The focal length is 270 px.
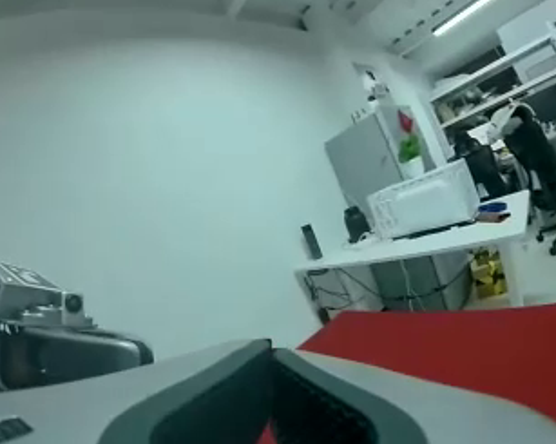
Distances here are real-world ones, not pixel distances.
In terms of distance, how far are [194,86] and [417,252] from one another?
156.4 cm

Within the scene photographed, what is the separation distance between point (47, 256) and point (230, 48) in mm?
1795

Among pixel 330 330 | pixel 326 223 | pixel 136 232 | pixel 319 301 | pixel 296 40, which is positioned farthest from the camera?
pixel 296 40

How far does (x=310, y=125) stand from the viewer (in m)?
2.050

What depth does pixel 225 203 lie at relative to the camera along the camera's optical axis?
152.8 centimetres

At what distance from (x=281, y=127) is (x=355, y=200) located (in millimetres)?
768

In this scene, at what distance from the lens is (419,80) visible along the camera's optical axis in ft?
12.306

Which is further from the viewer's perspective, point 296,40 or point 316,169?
point 296,40

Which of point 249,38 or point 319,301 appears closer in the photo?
point 319,301

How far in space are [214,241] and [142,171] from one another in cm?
53.1

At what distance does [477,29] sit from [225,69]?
161.48 inches

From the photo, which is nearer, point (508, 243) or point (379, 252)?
point (508, 243)

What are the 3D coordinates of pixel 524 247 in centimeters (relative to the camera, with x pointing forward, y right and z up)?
(95.1, 105.4, -11.9)

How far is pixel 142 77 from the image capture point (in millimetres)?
1402

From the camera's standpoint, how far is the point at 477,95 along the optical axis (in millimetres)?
3509

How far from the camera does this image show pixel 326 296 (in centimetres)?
173.6

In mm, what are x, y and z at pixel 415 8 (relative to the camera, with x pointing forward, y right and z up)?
(2771, 1801, 2742)

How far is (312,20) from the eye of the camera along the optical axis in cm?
232.7

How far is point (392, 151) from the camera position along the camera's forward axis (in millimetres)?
1670

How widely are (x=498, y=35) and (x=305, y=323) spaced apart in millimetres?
5375

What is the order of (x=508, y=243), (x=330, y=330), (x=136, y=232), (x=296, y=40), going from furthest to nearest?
(x=296, y=40) → (x=136, y=232) → (x=508, y=243) → (x=330, y=330)

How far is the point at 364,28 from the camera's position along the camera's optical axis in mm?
2702

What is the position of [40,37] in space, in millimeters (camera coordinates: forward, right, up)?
(1083, -1376, 1059)
